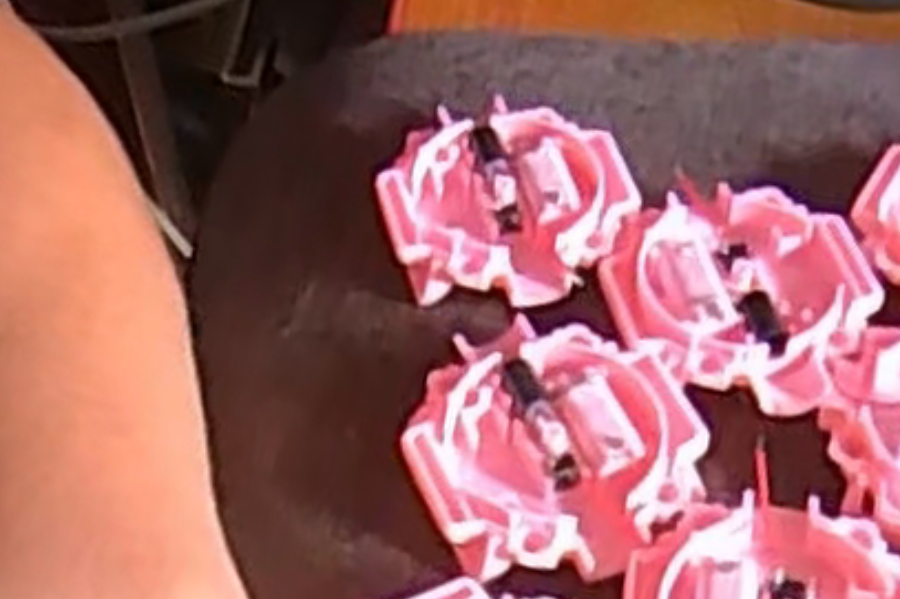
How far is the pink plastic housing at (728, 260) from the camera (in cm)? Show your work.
Endpoints: (636, 219), (843, 350)
Actual size ≈ 5.0 cm
Size in pixels = √((843 − 636)² + (350 − 219)²) = 245 px
Focal length ≈ 1640 px
Depth = focal length × actual size ÷ size in pixels = 1640 × 5.0 ÷ 245 = 33.5 cm
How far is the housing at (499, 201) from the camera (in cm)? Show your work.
Endpoints: (376, 200), (643, 200)
Actual size ≈ 5.7 cm
Size in pixels = 643 − 376 = 267 px
Depth = focal length × actual size ÷ size in pixels = 1640 × 5.7 ÷ 267 = 35.0 cm
